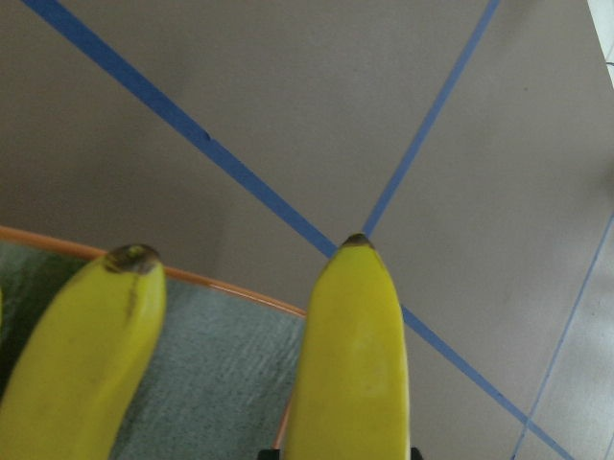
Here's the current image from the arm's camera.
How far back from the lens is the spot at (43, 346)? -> 132 mm
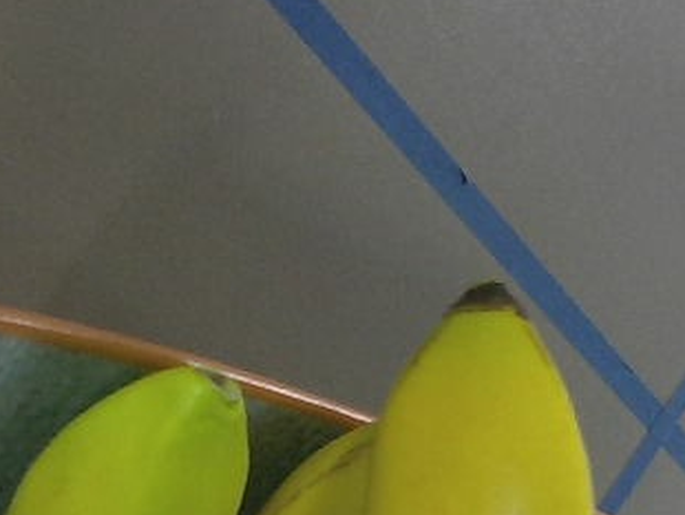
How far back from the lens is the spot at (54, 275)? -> 235 mm
